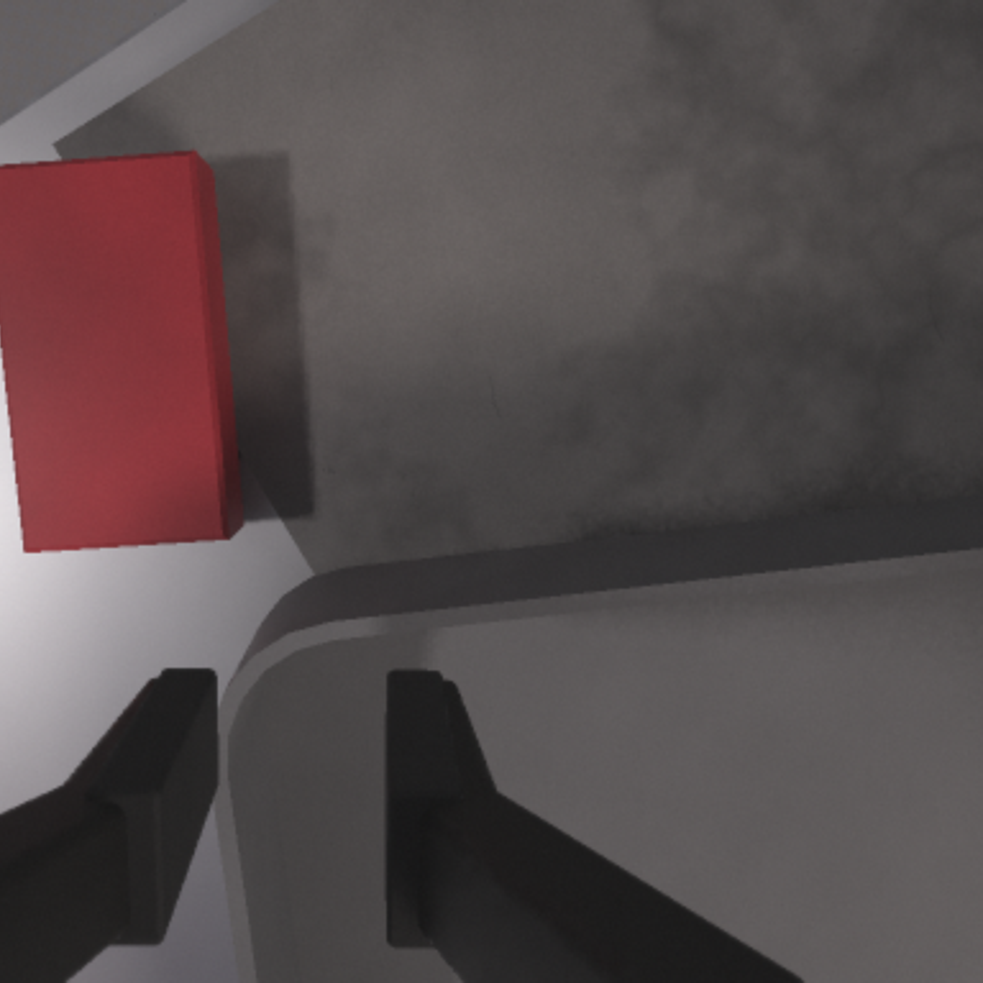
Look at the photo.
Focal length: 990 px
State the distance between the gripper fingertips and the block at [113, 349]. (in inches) about 3.5in
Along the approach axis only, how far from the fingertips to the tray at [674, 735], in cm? about 7.5cm
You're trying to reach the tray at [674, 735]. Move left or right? right
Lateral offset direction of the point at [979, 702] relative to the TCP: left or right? right
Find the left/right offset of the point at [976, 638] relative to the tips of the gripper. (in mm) 134mm to the right
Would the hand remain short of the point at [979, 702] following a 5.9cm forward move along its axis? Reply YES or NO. YES
